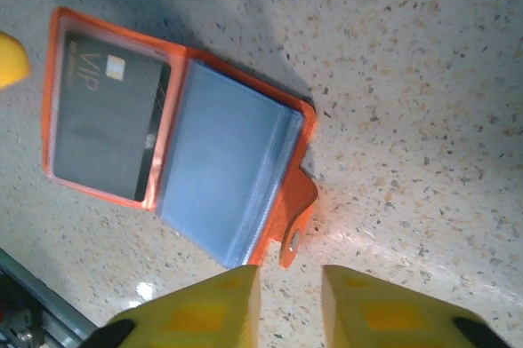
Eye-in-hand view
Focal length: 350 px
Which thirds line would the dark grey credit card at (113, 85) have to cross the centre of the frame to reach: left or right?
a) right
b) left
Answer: a)
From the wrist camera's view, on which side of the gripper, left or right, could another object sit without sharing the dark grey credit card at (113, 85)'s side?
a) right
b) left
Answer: a)
